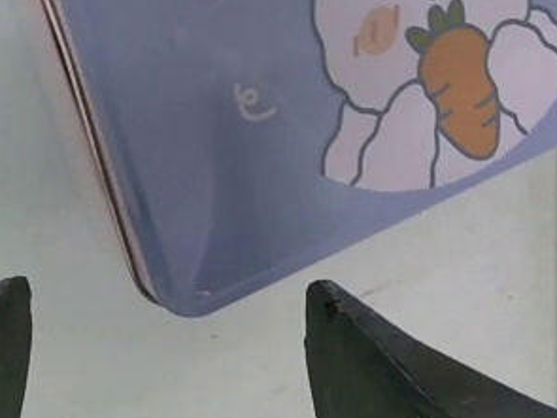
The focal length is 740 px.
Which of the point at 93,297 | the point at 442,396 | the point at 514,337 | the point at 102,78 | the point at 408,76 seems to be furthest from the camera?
the point at 514,337

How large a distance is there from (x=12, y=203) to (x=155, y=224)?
0.06 meters

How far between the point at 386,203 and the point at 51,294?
103 millimetres

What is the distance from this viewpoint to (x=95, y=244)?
22.2 centimetres

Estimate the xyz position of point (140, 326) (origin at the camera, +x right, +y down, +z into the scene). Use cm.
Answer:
(-4.5, 3.8, 23.7)

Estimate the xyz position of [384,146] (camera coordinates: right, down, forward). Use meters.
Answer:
(0.026, -0.016, 0.195)

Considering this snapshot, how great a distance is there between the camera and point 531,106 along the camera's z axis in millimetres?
214

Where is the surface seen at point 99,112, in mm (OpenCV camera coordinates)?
(-40, -21, 160)

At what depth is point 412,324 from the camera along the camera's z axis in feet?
0.94

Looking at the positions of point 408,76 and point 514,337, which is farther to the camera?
point 514,337

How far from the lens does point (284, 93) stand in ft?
0.59

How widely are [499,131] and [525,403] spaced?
0.13 meters

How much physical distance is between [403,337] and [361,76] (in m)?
0.09

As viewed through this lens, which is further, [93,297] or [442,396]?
[93,297]

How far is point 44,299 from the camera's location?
219 millimetres

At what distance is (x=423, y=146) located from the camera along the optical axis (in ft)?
0.66

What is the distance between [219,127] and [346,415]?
8.1 cm

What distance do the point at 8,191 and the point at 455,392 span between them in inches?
6.04

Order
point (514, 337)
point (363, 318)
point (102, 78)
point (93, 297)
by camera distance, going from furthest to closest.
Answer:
point (514, 337) → point (93, 297) → point (102, 78) → point (363, 318)

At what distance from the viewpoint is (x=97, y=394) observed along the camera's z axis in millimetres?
235

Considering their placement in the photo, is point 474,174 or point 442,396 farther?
point 474,174

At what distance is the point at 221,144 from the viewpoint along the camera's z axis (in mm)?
176

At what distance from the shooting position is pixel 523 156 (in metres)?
0.22
